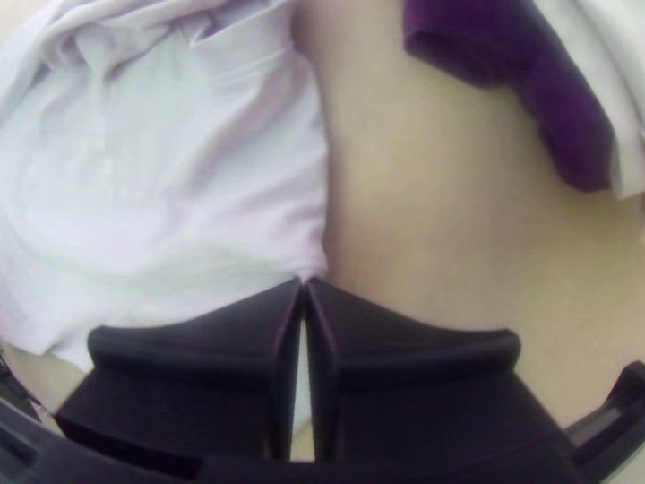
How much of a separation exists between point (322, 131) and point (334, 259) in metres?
0.06

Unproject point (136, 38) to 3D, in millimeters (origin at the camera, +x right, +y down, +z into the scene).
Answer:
(-111, -118, 128)

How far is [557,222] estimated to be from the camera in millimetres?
128

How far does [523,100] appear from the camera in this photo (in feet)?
0.39

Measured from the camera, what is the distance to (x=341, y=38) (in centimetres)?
13.0

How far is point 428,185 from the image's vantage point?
138mm

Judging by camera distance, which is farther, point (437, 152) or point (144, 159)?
point (144, 159)

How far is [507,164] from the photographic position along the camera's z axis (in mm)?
129

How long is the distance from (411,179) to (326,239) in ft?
0.16

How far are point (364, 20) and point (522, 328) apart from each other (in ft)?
0.61

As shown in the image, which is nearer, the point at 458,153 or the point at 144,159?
the point at 458,153

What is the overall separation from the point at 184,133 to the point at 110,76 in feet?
0.26

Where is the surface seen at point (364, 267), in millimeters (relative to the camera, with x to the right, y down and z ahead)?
(20, 13, 151)

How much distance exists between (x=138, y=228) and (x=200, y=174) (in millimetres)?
58

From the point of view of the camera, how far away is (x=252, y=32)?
120 millimetres

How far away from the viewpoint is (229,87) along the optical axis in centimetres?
13.6

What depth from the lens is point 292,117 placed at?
13.7 centimetres

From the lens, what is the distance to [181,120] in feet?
0.48

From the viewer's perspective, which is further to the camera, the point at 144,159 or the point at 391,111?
the point at 144,159

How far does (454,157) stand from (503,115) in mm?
36

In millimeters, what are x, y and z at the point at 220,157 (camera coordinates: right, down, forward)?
(-51, -42, 145)
